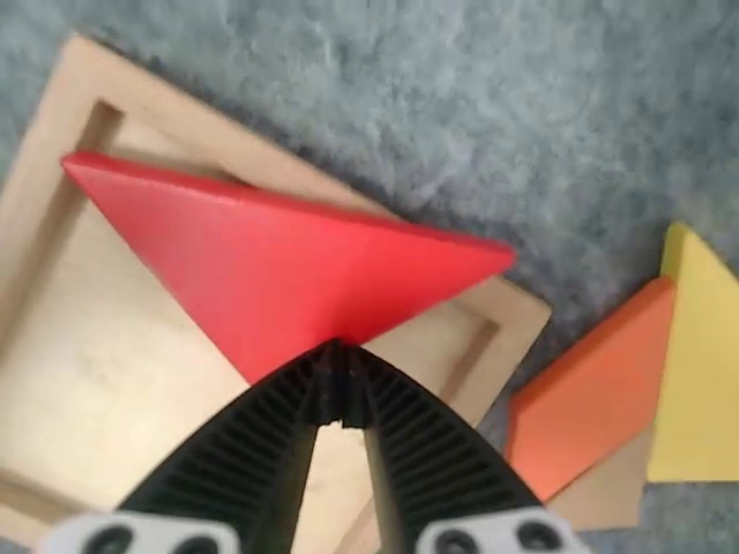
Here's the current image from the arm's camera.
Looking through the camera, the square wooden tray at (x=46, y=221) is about 5 inches away.
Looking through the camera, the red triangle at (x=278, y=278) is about 5 inches away.
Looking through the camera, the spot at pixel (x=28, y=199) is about 5 inches away.
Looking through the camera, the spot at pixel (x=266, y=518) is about 3 inches away.
